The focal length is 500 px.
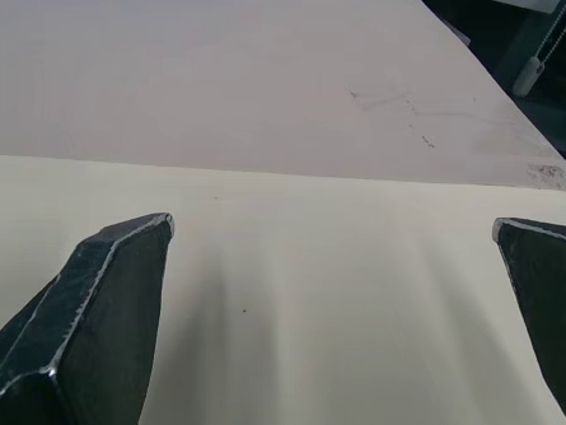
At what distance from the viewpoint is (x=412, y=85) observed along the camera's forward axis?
29.4cm

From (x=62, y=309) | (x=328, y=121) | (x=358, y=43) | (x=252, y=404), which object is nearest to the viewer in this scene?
(x=62, y=309)

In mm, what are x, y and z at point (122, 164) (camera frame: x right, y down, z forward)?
(-53, -16, 166)

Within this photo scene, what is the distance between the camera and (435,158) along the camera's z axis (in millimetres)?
242

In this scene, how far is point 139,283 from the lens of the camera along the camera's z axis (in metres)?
0.08

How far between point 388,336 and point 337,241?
3.6 cm

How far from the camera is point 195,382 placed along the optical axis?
0.389 feet

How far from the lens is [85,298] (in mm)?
66

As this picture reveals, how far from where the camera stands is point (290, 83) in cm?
25.5

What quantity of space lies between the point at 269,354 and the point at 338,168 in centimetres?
10.0

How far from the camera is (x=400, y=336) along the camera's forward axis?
5.57 inches

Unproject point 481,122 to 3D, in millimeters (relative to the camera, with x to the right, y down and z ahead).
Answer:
(115, -52, 285)

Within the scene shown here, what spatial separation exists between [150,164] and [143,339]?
100 millimetres

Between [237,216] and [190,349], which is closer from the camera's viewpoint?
[190,349]

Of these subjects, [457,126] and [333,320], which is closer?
[333,320]

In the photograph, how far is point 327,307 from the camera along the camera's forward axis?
143mm

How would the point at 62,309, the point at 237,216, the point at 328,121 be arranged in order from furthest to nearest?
the point at 328,121
the point at 237,216
the point at 62,309

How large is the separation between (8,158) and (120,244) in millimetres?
104

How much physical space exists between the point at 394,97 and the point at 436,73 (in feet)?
0.22

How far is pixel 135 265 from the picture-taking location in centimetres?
8.2

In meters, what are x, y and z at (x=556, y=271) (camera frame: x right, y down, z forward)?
(0.045, 0.010, 0.083)

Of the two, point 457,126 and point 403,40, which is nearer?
point 457,126

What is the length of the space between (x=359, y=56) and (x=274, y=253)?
194 millimetres
